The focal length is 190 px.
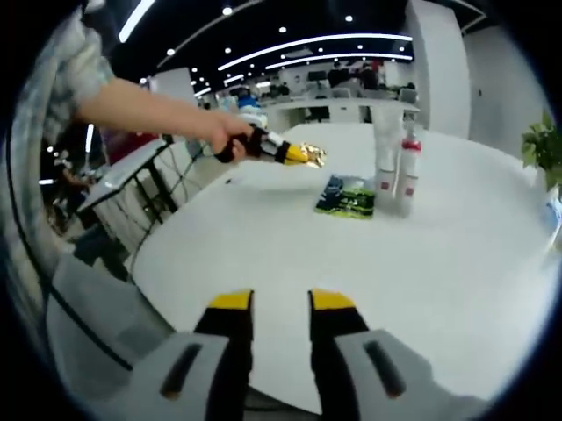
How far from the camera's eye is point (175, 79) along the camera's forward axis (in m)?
3.064

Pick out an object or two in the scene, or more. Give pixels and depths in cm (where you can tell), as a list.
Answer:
- red band [411, 146]
- flat green packet [346, 196]: 37.4 cm
- white tube [386, 158]: 27.2 cm
- white bench [439, 263]

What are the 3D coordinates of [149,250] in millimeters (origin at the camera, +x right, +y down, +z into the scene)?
(-314, 99, 350)

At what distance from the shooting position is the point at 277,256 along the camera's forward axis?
0.285 m

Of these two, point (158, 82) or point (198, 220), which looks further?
point (158, 82)

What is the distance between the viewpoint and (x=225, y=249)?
317mm

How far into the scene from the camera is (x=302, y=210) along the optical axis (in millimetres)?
372

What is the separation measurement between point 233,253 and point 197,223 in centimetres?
15.9

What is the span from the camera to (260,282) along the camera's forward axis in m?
0.248

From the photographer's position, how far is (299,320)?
0.191m

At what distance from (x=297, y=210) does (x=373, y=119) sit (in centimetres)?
23.2

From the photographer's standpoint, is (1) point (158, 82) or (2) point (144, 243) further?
(1) point (158, 82)

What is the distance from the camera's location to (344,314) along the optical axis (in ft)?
0.263

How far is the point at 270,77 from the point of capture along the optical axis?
454.6cm

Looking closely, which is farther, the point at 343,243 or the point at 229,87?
the point at 229,87

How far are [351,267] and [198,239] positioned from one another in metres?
0.295

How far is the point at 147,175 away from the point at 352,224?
1.892 metres

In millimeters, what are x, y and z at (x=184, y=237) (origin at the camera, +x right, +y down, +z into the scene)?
(-215, 63, 368)
